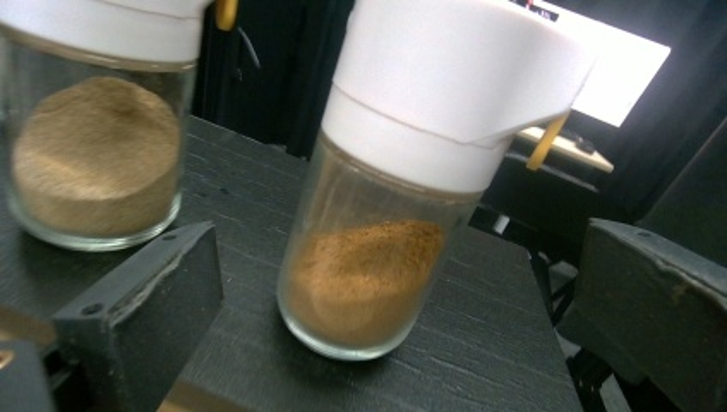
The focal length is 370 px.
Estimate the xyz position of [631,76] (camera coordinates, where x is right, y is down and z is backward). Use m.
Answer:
(1.173, -0.564, -1.613)

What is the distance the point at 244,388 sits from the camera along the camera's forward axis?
0.186 meters

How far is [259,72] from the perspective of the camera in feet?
6.598

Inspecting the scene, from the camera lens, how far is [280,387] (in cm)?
19.3

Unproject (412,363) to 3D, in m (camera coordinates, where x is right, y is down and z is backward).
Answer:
(0.032, 0.100, -0.237)

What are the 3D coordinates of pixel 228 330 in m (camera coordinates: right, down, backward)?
(-0.076, 0.071, -0.211)

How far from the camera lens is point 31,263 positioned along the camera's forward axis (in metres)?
0.209

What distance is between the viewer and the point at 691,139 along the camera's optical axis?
1.907 meters

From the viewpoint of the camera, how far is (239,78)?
1826mm

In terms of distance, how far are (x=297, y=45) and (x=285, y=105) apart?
1.204 feet

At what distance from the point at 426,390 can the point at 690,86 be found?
231.8 centimetres

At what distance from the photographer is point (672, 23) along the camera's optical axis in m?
1.684

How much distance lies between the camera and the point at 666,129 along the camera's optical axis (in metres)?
1.895

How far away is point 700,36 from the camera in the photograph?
5.589ft

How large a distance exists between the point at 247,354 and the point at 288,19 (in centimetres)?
223.2
